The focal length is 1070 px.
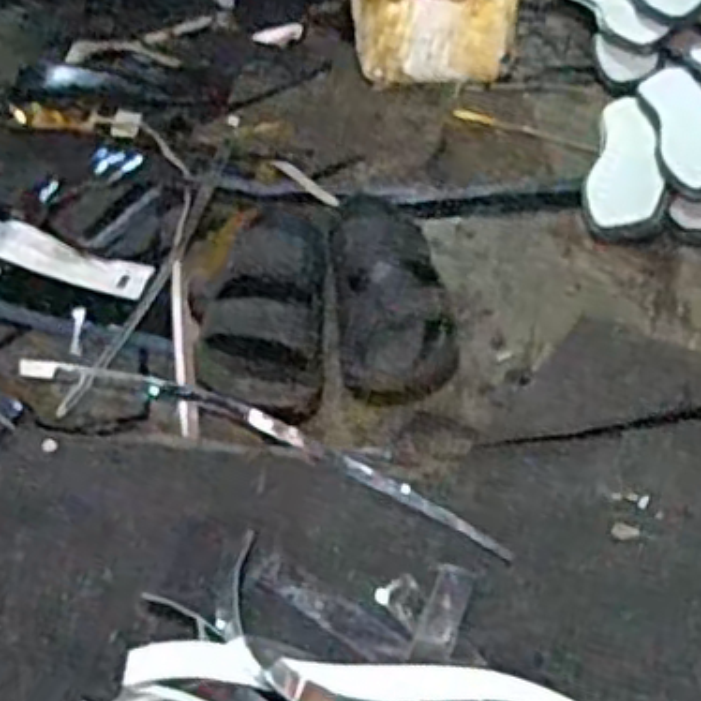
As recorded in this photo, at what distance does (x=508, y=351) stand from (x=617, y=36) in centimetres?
53.6

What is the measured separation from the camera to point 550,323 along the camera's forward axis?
1013mm

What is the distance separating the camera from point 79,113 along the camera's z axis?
4.166 ft

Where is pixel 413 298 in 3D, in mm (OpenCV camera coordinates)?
(59, -49, 1003)

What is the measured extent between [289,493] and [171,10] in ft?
2.832

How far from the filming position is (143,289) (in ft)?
3.417

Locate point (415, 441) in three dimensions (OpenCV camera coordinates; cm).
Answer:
(5.5, 7.7, 89.6)

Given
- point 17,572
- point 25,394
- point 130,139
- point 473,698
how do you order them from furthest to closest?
point 130,139 → point 25,394 → point 17,572 → point 473,698

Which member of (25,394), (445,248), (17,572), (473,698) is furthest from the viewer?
(445,248)

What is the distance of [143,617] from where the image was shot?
764mm

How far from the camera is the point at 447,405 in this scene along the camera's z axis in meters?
0.939

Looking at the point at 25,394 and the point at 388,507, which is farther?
the point at 25,394

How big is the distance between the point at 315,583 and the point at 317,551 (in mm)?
27

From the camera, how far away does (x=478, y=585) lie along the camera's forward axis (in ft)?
2.519

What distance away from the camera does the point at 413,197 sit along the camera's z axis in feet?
3.789

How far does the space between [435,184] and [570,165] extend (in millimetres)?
158

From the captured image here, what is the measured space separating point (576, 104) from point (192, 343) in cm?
59.8

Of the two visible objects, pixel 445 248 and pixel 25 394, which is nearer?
pixel 25 394

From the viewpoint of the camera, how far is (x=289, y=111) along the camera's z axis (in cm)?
128.1

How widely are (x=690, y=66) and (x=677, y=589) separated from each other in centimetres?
68.8

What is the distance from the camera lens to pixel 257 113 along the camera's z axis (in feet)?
4.185

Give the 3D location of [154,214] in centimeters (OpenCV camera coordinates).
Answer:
(-20.3, -14.1, 111.8)

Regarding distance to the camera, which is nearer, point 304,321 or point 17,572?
point 17,572
